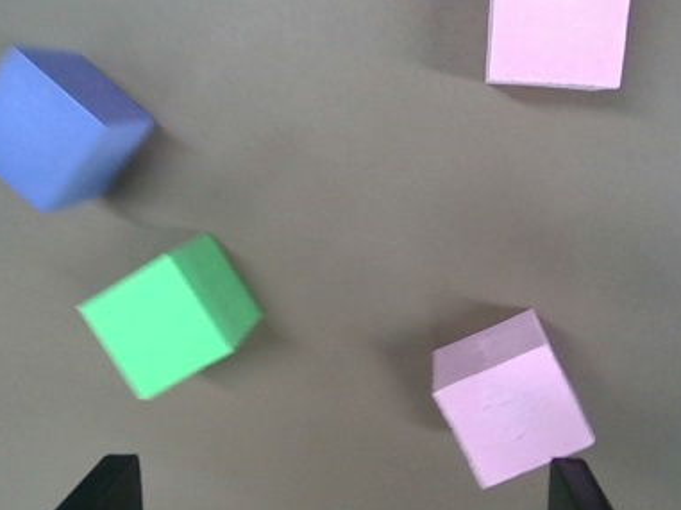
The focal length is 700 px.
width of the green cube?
0.084 metres
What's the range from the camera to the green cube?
0.358 metres
